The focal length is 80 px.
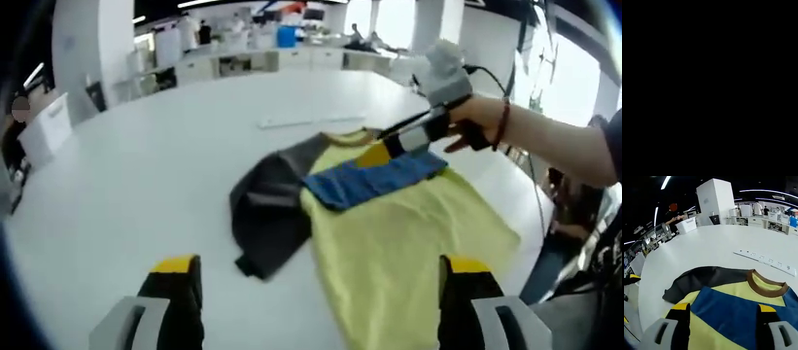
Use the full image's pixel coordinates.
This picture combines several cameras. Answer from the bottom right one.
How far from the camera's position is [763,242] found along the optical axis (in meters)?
0.37

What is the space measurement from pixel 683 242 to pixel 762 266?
2.314ft

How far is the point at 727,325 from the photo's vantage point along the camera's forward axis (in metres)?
0.12

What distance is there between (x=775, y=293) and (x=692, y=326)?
0.752 ft

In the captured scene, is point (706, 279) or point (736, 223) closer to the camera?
point (706, 279)

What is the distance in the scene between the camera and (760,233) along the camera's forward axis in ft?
1.62

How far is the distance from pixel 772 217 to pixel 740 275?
2.05 meters

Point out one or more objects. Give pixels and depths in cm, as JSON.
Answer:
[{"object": "long-sleeve shirt", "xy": [708, 275], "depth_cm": 25.1}, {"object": "blue sleeve", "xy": [744, 315], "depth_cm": 12.5}, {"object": "white power strip", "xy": [766, 261], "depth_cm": 24.1}, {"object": "brown collar", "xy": [766, 285], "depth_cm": 16.6}]

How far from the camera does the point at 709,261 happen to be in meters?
0.33

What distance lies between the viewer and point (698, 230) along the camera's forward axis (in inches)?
38.99

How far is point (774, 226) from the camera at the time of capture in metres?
2.54

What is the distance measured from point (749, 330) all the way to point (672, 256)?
0.56 meters

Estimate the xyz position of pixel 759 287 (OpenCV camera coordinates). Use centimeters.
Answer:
(12.8, 6.4, 16.8)

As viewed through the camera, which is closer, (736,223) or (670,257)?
(670,257)

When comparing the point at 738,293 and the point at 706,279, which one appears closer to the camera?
the point at 738,293

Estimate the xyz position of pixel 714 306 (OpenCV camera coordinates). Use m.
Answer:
(0.005, 0.108, 0.167)

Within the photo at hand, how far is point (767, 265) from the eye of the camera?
0.23 m

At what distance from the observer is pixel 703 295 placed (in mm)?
199
